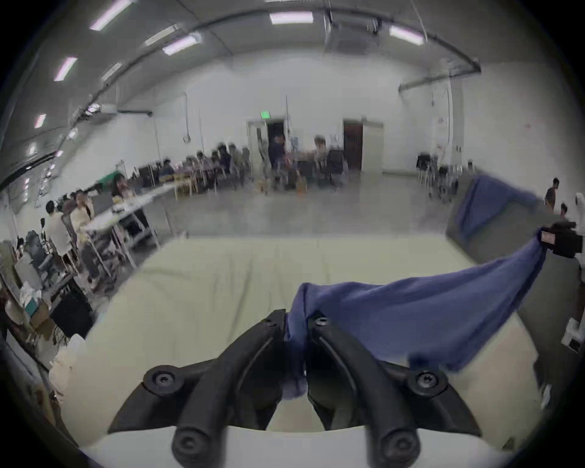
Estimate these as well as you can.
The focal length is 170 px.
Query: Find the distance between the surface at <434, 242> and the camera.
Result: 86.9 centimeters.
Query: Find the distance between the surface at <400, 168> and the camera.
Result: 596.4 centimeters.
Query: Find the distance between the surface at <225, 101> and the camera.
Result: 503.4 centimeters.
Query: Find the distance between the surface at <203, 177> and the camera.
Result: 425.2 centimeters.
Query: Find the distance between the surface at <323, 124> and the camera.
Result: 547.5 centimeters.
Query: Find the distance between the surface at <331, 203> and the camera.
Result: 308.3 centimeters.
